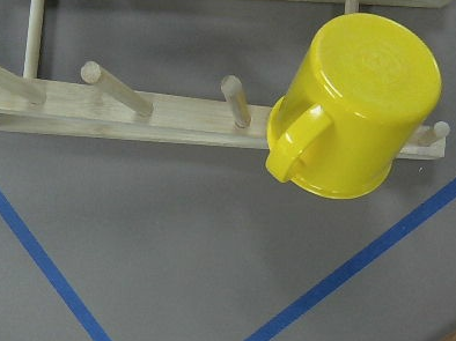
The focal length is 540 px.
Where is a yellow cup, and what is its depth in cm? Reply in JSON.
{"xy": [355, 104], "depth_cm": 24.1}
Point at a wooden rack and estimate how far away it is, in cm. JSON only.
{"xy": [151, 109], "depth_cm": 29.9}
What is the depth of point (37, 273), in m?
0.373
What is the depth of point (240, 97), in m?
0.242
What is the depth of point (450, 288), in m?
0.347
